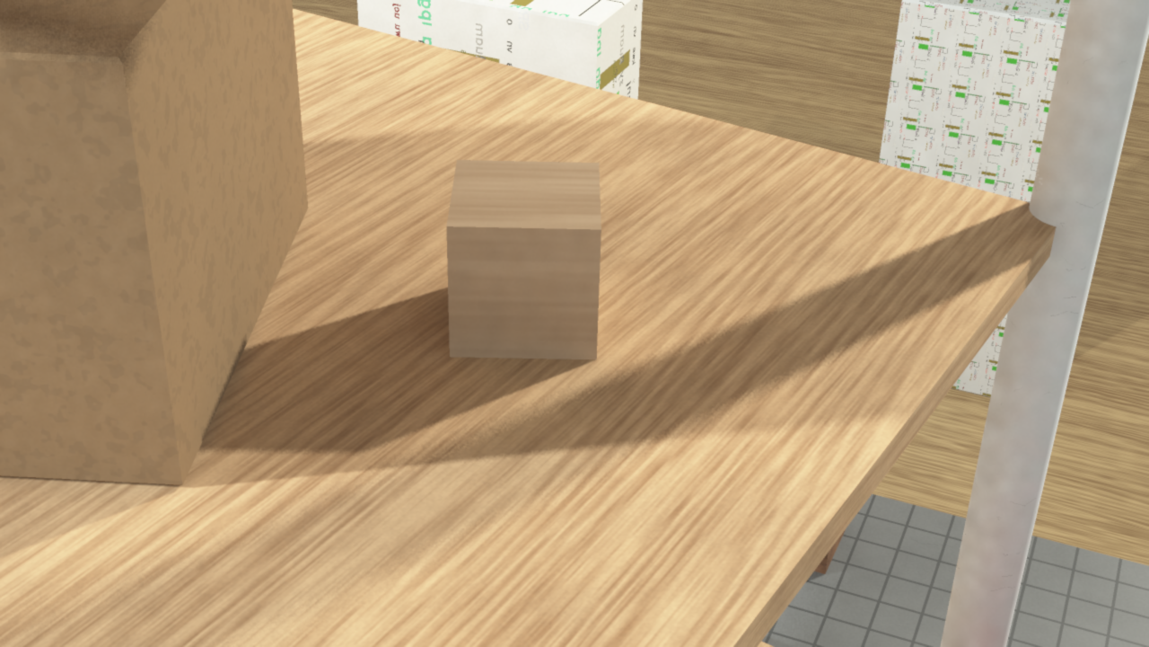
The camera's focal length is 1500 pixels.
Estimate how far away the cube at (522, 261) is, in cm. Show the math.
Physical size ≈ 4.1 cm
Endpoints: (521, 358), (525, 161)
Size in pixels = √((525 − 521)² + (358 − 161)²) = 197 px
Depth = focal length × physical size ÷ size in pixels = 1500 × 4.1 ÷ 197 = 31.2 cm
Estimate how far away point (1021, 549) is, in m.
0.409
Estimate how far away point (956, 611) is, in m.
0.426
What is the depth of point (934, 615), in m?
0.508
